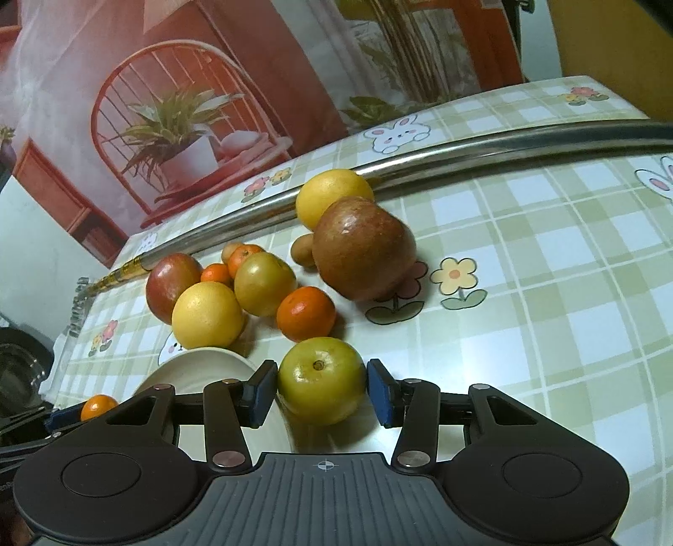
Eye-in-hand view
1. the depth at the tablecloth at 547,293? Answer in a sentence. Answer "NOT_FOUND" if you can't see it.
The z-distance from the camera to the tablecloth at 547,293 is 5.8 inches.
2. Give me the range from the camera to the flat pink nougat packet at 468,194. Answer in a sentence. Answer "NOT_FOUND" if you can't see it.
NOT_FOUND
3. Locate any yellow-green citrus and estimate the distance from the camera (inches). Answer "NOT_FOUND" if you can't see it.
321,380, 5.0 inches
